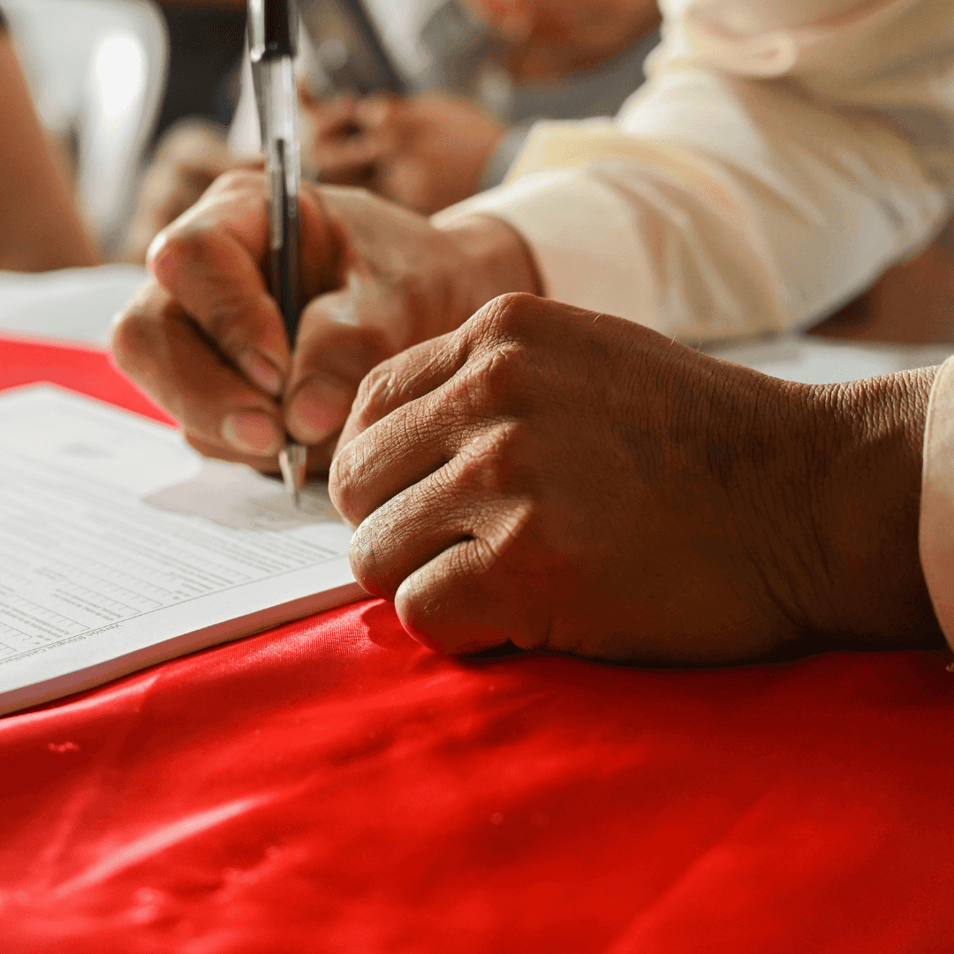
Along the camera's viewing axis, the pen barrel at pixel (282, 185) is 34.6 cm out.
